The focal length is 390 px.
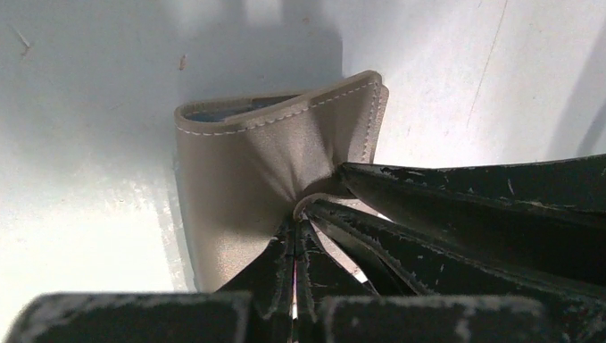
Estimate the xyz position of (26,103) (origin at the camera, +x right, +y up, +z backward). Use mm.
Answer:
(-68, 17, -93)

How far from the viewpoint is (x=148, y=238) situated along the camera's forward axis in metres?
0.13

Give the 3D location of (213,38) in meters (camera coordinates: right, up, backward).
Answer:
(-0.025, 0.037, -0.108)

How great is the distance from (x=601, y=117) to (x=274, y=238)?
28.1 centimetres

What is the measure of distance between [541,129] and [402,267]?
19.7cm

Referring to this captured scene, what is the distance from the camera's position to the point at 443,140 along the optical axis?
192 millimetres

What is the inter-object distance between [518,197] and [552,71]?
15.6 centimetres

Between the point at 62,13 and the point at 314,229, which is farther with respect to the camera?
the point at 314,229

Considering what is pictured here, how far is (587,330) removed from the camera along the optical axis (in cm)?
5.4

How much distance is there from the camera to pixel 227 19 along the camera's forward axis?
4.20 inches

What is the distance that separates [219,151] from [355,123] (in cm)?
5.2

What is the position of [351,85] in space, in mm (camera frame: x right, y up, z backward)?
(16, 29, -130)

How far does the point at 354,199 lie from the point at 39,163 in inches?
4.13

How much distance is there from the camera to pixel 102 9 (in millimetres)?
91

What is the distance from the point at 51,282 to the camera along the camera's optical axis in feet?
0.41

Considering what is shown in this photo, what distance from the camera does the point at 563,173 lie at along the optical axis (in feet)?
0.28

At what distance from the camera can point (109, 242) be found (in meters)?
0.13

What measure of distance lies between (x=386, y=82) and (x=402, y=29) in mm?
20

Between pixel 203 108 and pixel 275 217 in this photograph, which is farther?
pixel 275 217

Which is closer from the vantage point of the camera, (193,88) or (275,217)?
(193,88)

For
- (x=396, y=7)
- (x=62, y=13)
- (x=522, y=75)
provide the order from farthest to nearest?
(x=522, y=75)
(x=396, y=7)
(x=62, y=13)

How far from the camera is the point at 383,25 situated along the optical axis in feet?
0.44

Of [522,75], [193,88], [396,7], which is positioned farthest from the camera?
[522,75]
